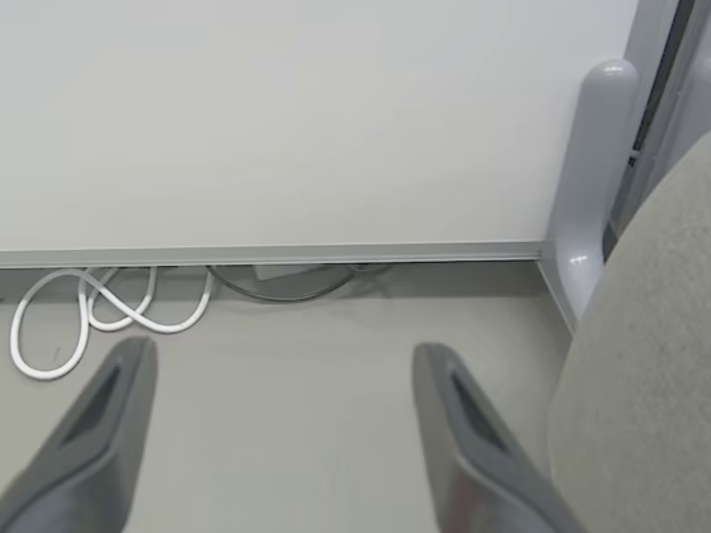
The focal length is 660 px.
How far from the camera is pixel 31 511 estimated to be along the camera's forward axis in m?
0.067

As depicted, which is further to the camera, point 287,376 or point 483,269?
point 483,269

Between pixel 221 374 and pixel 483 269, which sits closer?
pixel 221 374

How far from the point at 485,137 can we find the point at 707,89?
0.165m

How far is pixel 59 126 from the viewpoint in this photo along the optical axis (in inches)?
19.92

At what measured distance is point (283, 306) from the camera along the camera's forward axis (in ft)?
2.108

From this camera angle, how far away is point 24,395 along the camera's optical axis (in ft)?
1.767

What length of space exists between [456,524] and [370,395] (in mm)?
477

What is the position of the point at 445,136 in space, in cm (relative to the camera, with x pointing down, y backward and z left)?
(-10.2, -53.2, -6.9)

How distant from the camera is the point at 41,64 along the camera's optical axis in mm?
476

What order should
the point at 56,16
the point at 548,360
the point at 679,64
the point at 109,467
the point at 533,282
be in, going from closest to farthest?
the point at 109,467 → the point at 56,16 → the point at 679,64 → the point at 548,360 → the point at 533,282

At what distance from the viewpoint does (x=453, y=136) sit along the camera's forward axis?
20.96 inches

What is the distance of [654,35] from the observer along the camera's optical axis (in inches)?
19.63

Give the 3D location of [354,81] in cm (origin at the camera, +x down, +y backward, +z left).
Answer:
(-13.7, -50.0, 0.3)

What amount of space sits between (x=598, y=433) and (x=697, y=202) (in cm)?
10.8

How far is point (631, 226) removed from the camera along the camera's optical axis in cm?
32.3

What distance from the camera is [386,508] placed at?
46.7cm

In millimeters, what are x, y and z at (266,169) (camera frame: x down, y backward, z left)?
(-79, -539, 74)

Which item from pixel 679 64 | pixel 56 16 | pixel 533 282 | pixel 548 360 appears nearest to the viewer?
pixel 56 16

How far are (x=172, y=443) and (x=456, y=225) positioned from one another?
0.305 meters

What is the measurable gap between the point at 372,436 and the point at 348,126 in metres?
0.246

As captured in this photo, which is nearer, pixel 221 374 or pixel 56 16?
pixel 56 16

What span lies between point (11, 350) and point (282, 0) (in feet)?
1.301
